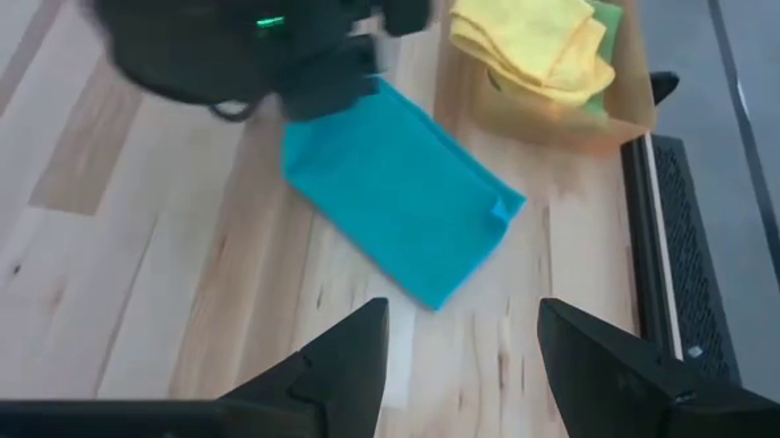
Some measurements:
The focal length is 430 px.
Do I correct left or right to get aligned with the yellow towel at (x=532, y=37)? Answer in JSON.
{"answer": "right"}
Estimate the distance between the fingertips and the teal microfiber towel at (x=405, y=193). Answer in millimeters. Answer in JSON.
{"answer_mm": 303}
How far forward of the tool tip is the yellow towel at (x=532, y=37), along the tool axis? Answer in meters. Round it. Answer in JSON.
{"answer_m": 0.37}
